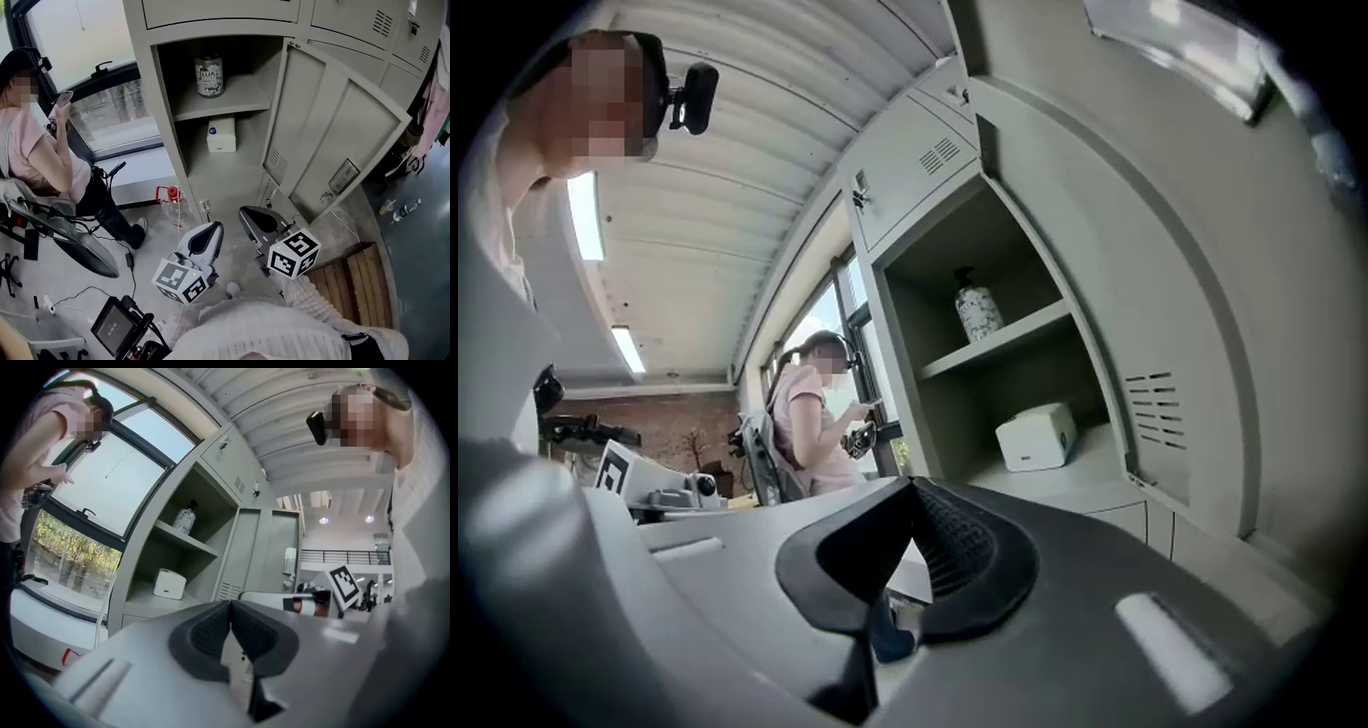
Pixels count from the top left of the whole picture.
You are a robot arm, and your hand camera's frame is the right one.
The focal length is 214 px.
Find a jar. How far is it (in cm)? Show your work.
Pixel: (979, 313)
Edges: (956, 310), (992, 294)
Size in the image = sqrt((992 - 956)^2 + (310 - 294)^2) = 39 px
Real size ≈ 6.9 cm
Depth = focal length * real size / size in the image = 214 * 6.9 / 39 = 37.9 cm
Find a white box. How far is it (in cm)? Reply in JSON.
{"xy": [1035, 436], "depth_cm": 27.1}
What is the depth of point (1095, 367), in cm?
17.0
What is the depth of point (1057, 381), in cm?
51.4
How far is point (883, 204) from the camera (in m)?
0.356
